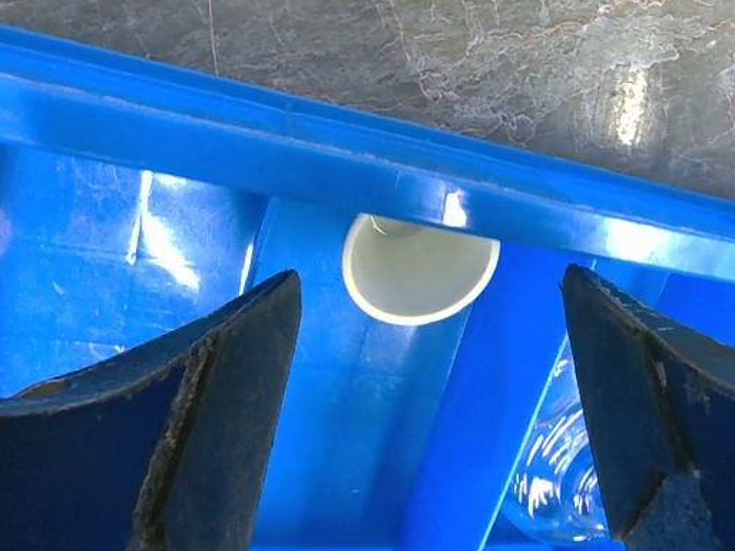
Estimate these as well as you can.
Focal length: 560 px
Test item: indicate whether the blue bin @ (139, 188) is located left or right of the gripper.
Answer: left
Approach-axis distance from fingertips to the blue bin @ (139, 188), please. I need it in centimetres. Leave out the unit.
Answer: 3.5
